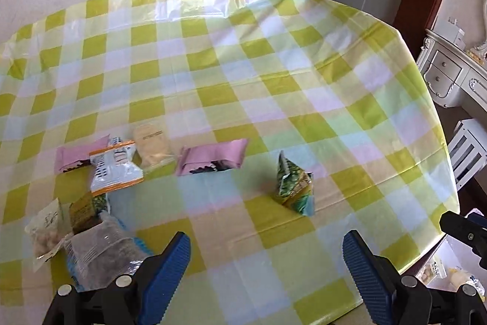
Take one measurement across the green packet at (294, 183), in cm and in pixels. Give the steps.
Physical span ≈ 3.7 cm
Edge pixels: (276, 181), (312, 185)
Span in the image = sqrt((312 - 276)^2 + (185 - 181)^2) = 36 px
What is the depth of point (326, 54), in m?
0.400
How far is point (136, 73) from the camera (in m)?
0.342
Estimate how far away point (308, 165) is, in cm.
28.2
